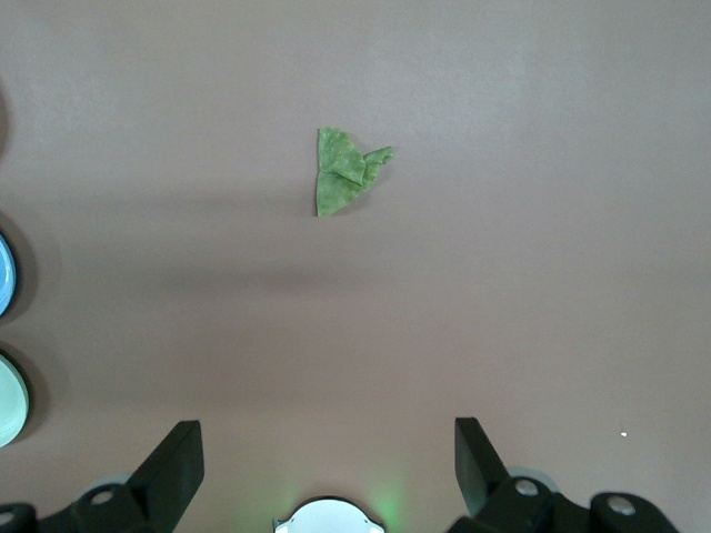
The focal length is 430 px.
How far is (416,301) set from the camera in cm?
62.3

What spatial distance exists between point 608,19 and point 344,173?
0.372 metres

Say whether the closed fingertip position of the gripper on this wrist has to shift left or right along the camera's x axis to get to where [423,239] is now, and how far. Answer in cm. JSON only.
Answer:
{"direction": "right", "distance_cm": 10.2}

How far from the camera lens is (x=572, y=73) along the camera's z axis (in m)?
0.538

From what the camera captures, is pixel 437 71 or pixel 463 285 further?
pixel 463 285

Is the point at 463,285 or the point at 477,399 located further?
the point at 477,399

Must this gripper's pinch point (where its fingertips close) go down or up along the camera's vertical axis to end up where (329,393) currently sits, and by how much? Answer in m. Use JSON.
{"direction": "down", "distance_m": 0.134}

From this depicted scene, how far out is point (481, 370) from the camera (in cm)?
65.4

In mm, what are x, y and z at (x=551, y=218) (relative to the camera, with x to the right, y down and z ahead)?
(266, -69, 589)

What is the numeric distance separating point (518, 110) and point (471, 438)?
1.707 ft

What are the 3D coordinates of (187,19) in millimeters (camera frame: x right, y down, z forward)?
(-209, -305, 522)

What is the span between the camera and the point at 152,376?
0.656 m

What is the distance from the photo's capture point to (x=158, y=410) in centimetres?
67.2

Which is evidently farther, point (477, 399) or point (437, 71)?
point (477, 399)

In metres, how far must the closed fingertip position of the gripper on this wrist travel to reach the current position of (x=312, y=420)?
0.548

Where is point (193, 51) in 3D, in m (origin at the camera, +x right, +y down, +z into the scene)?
(-0.205, -0.270, 0.532)

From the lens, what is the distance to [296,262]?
1.992ft

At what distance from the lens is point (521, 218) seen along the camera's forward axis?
1.935 ft

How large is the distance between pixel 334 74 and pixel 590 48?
32.0 centimetres

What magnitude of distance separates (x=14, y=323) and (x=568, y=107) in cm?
83.7

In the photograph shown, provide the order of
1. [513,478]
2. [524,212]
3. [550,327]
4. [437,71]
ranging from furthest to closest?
1. [550,327]
2. [524,212]
3. [437,71]
4. [513,478]

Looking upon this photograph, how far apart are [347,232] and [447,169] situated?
0.159 metres

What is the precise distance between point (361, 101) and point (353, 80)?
27 millimetres

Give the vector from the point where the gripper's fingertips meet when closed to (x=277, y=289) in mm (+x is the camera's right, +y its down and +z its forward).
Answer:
(-105, -30, 454)

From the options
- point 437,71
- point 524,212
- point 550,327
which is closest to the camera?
point 437,71

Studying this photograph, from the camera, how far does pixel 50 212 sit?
587mm

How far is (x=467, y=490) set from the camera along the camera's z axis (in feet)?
0.432
